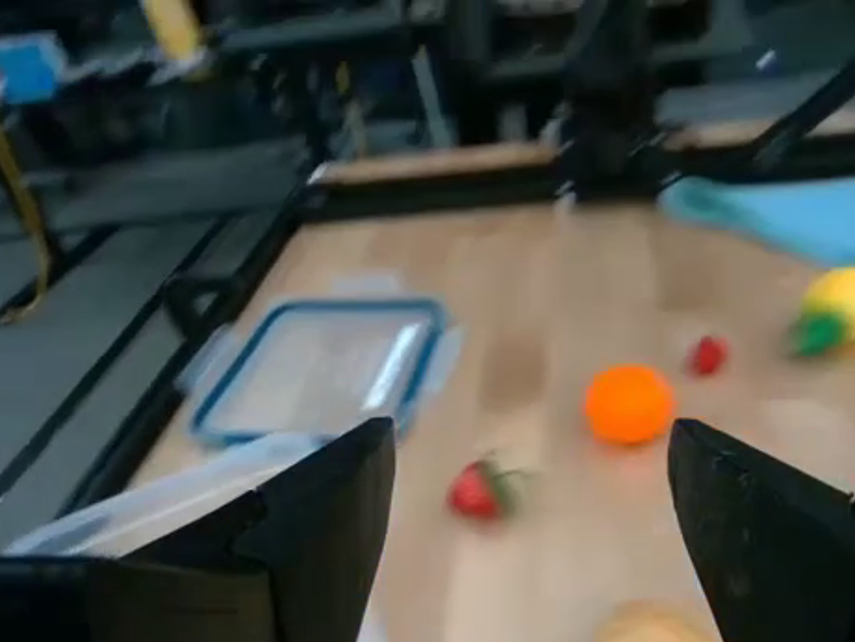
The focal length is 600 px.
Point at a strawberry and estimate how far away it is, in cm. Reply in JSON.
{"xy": [481, 498], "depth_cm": 34.3}
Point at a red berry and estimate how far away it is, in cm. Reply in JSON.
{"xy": [707, 359], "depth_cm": 41.3}
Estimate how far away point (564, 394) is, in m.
0.422
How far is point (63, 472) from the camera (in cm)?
168.6
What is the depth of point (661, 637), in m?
0.253
